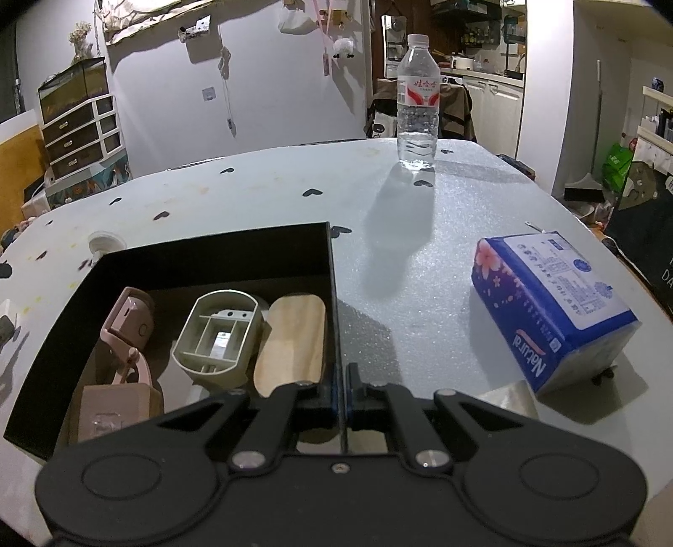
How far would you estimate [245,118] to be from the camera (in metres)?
1.128

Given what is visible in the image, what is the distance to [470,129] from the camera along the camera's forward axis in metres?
1.123

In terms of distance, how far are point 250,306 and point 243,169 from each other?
1.333ft

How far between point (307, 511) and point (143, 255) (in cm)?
23.4

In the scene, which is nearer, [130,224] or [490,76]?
[130,224]

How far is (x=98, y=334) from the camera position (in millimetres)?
189

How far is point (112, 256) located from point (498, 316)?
0.307 metres

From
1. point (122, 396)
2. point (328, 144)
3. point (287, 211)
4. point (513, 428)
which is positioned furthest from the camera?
point (328, 144)

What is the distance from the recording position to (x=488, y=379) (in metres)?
0.185

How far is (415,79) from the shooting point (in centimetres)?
37.3

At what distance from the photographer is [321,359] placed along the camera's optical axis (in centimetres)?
17.4

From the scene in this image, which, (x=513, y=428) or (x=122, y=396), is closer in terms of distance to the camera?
(x=513, y=428)

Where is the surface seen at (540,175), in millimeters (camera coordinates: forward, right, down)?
(1474, 1148, -681)

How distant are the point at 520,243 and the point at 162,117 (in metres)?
1.452

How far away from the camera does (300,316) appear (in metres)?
0.200

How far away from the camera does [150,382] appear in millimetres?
174

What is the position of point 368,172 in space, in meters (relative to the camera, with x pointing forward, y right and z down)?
(0.457, 0.038, -0.184)

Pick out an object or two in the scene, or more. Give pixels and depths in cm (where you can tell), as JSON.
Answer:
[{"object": "bench", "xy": [421, 261], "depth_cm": 28.2}, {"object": "black box", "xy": [332, 295]}]
